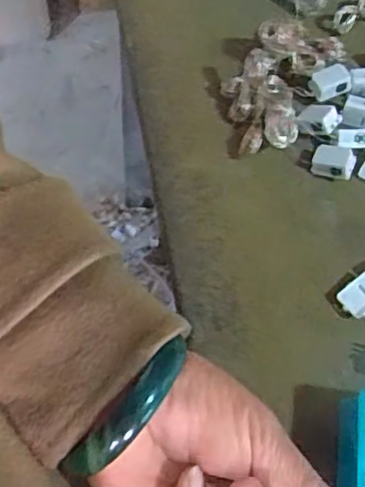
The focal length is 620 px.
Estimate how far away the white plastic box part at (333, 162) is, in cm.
42.1
